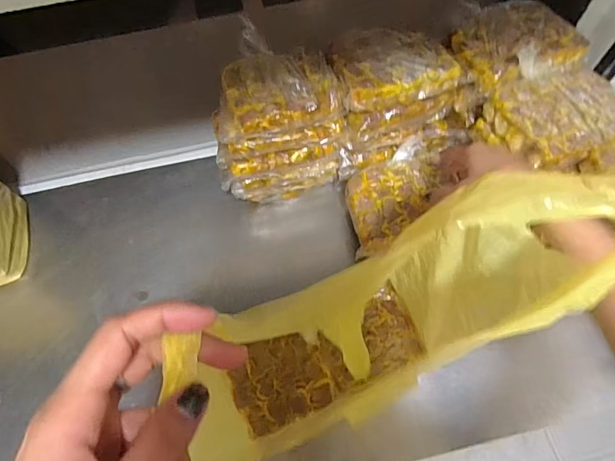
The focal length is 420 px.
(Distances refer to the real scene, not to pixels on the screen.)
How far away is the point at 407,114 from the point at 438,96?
0.04 metres

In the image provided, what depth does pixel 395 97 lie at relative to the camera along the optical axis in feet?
1.72

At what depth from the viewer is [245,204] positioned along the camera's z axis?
633 millimetres

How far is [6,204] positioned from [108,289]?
185mm

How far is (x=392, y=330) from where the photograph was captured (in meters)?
0.52

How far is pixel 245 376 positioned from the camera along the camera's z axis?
0.49 metres

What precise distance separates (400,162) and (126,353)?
487mm

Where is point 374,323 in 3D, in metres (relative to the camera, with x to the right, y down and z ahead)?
(0.081, 0.114, 0.523)

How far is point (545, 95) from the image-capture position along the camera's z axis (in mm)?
514

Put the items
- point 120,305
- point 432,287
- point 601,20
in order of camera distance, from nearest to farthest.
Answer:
1. point 432,287
2. point 120,305
3. point 601,20

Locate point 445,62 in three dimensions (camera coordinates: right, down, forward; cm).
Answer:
(17.1, -20.9, 53.8)

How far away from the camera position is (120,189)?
0.63 meters

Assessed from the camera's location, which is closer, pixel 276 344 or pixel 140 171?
pixel 276 344

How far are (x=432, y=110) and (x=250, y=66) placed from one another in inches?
9.47

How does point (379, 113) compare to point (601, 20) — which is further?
point (601, 20)

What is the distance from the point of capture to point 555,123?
501 mm

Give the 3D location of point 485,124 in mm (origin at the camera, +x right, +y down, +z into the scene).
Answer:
(221, -133, 545)

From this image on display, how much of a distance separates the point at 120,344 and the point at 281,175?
45.1 centimetres

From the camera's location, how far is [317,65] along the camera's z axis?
1.746 feet

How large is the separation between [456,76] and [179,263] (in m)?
0.43

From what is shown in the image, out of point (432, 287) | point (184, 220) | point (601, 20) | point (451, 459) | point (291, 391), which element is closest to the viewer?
point (432, 287)

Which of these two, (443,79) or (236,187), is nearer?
(443,79)

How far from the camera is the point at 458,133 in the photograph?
588mm
